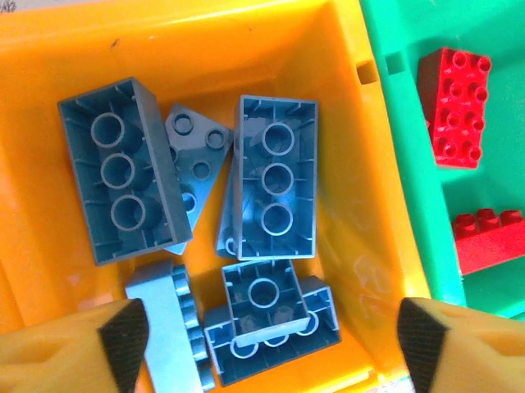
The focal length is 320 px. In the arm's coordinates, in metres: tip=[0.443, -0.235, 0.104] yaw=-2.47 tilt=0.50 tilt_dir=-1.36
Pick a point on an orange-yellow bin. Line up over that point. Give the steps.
Orange-yellow bin: pixel (246, 49)
Where the gripper would land: (242, 269)
Gap right in the image ≈ 0.000 m
Gap up in the image ≈ 0.090 m
Image right, in the arm's axes = (cos(yaw), sin(yaw)) = (cos(-2.47), sin(-2.47)) = (-0.783, -0.622)
Image up, in the arm's axes = (-sin(yaw), cos(yaw)) = (0.622, -0.783)
Move = gap right * image right + gap up * image up = 0.000 * (-0.783, -0.622) + 0.090 * (0.622, -0.783) = (0.056, -0.070) m
New position = tip + move = (0.443, -0.235) + (0.056, -0.070) = (0.499, -0.305) m
Length of the move = sqrt(0.056^2 + (-0.070)^2) = 0.090 m
Lined up before moving (within 0.02 m)? 0.090 >= 0.02, so no
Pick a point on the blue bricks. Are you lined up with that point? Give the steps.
Blue bricks: pixel (275, 176)
Where the gripper would land: (242, 269)
Gap right in the image ≈ 0.012 m
Gap up in the image ≈ 0.042 m
Image right, in the arm's axes = (cos(yaw), sin(yaw)) = (cos(-2.47), sin(-2.47)) = (-0.783, -0.622)
Image up, in the arm's axes = (-sin(yaw), cos(yaw)) = (0.622, -0.783)
Move = gap right * image right + gap up * image up = 0.012 * (-0.783, -0.622) + 0.042 * (0.622, -0.783) = (0.017, -0.040) m
New position = tip + move = (0.443, -0.235) + (0.017, -0.040) = (0.460, -0.275) m
Length of the move = sqrt(0.017^2 + (-0.040)^2) = 0.043 m
Lined up (within 0.02 m)? 0.043 >= 0.02, so no
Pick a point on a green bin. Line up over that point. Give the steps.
Green bin: pixel (404, 164)
Where the gripper would land: (242, 269)
Gap right in the image ≈ 0.048 m
Gap up in the image ≈ 0.044 m
Image right, in the arm's axes = (cos(yaw), sin(yaw)) = (cos(-2.47), sin(-2.47)) = (-0.783, -0.622)
Image up, in the arm's axes = (-sin(yaw), cos(yaw)) = (0.622, -0.783)
Move = gap right * image right + gap up * image up = 0.048 * (-0.783, -0.622) + 0.044 * (0.622, -0.783) = (-0.010, -0.064) m
New position = tip + move = (0.443, -0.235) + (-0.010, -0.064) = (0.433, -0.299) m
Length of the move = sqrt((-0.010)^2 + (-0.064)^2) = 0.065 m
Lined up before moving (within 0.02 m)? 0.065 >= 0.02, so no
